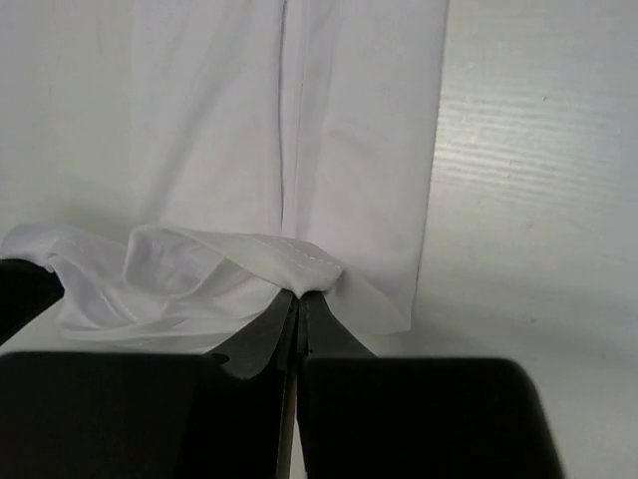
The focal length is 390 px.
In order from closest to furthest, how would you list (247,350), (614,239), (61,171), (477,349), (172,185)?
(247,350) < (614,239) < (477,349) < (172,185) < (61,171)

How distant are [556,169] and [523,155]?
0.02m

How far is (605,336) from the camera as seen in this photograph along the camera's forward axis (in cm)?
20.3

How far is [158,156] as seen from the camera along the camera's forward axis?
293 millimetres

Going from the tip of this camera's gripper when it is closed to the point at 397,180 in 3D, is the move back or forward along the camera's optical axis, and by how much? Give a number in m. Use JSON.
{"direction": "forward", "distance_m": 0.085}

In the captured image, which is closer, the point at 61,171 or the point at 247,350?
the point at 247,350

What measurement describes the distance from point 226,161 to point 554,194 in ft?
0.67

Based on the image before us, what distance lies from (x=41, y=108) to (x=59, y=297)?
223 mm

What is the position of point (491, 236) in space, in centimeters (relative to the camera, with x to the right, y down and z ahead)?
(9.7, -0.5, 21.8)

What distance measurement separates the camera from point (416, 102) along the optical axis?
0.745 feet

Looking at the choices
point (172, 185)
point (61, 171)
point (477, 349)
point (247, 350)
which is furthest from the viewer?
point (61, 171)

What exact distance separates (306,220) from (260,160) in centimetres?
5.2

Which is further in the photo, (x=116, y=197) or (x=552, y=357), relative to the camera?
(x=116, y=197)

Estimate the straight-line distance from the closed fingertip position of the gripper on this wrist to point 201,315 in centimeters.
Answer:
6.4

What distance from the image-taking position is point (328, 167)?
9.76 inches

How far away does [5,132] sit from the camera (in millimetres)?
350

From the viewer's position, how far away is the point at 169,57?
283 millimetres

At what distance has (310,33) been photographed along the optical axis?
0.24 metres

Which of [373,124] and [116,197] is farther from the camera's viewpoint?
[116,197]

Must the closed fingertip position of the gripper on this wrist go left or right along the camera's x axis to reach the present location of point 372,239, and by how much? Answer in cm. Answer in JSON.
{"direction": "right", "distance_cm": 3.9}

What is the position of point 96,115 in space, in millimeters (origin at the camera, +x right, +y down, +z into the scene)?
(-180, -105, 311)

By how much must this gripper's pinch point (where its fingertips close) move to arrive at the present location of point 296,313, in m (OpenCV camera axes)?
(0.000, 0.002, -0.041)

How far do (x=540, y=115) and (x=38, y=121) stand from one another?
0.39 metres

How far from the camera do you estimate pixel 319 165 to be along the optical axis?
250 millimetres

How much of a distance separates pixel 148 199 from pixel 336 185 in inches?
5.97

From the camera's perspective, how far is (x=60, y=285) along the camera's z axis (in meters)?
0.20

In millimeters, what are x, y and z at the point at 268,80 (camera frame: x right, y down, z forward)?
(-34, -109, 257)
